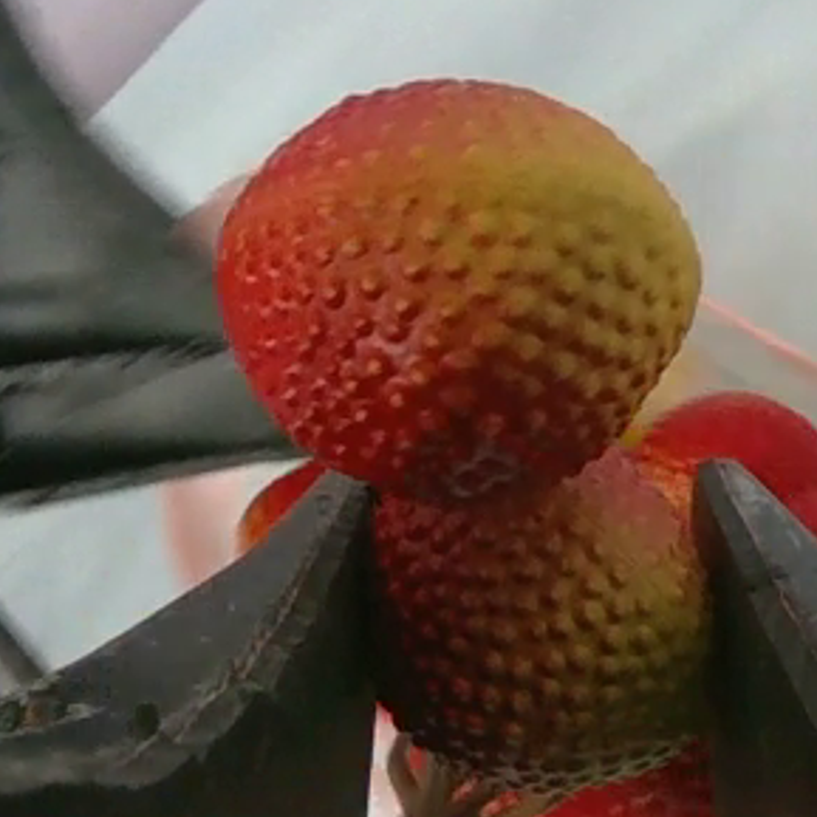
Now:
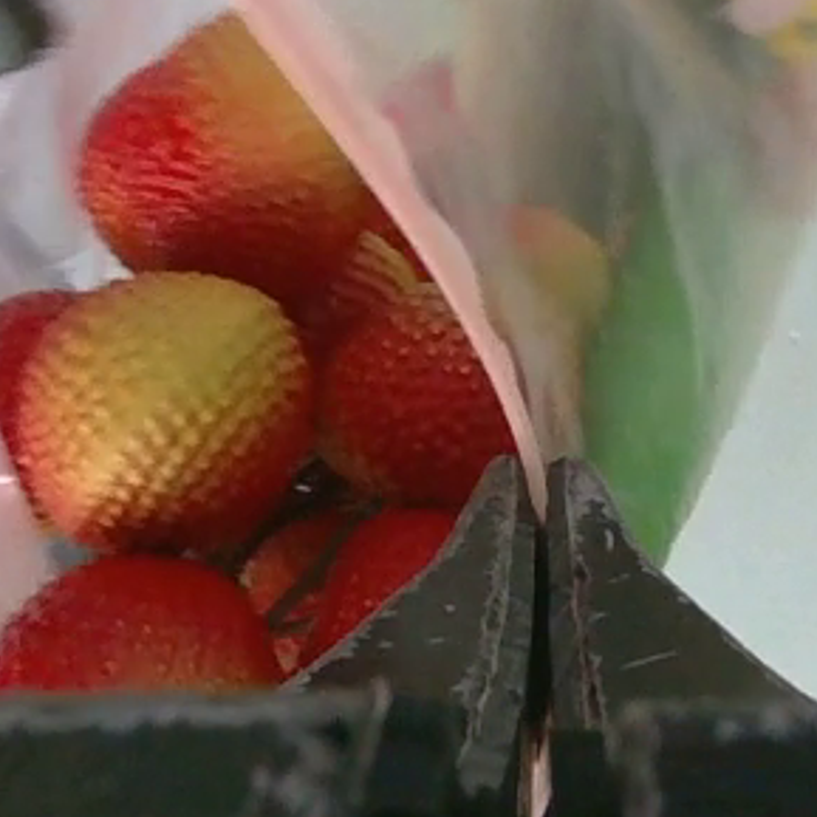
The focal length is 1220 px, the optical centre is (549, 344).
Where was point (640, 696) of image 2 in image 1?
on the gripper
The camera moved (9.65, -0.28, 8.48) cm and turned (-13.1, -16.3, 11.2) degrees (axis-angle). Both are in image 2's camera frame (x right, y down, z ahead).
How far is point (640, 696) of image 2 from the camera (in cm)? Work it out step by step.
Same point in image 1: it moves with the camera, so can't triangulate
Depth ≈ 7.8 cm
